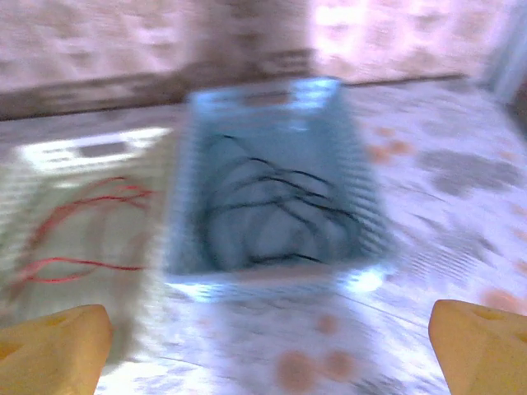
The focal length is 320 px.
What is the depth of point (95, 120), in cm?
57.9
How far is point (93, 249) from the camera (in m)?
0.401
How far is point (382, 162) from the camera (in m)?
0.451
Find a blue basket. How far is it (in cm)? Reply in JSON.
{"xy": [295, 121], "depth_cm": 49.0}
